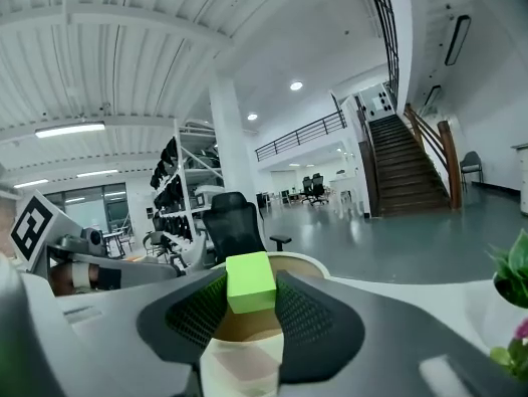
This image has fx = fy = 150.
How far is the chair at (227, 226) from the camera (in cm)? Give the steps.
Actual size ≈ 46.9 cm
Opposite edges: (207, 232), (256, 218)
Apparent size = √((256 - 207)² + (232 - 218)²) = 51 px
Distance from the camera = focal length × actual size / apparent size = 150 × 46.9 / 51 = 137.9 cm
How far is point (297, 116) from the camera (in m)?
5.661
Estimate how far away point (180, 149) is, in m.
1.411
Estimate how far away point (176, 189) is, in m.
1.441
